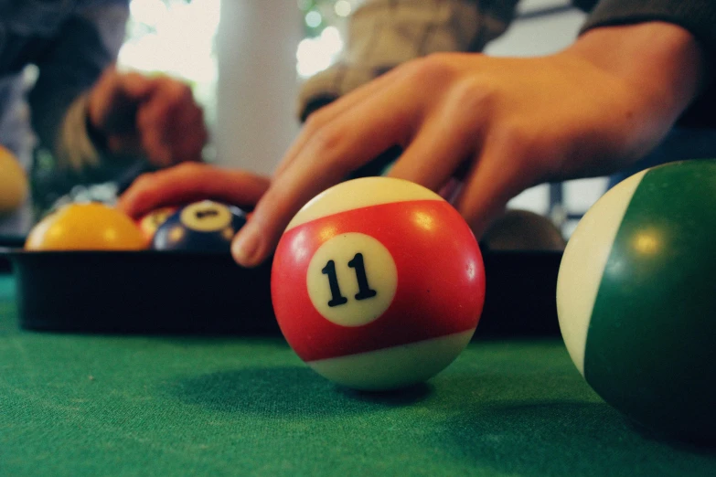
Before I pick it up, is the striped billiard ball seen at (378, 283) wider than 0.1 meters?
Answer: No.
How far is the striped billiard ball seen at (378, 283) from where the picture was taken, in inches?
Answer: About 9 inches.
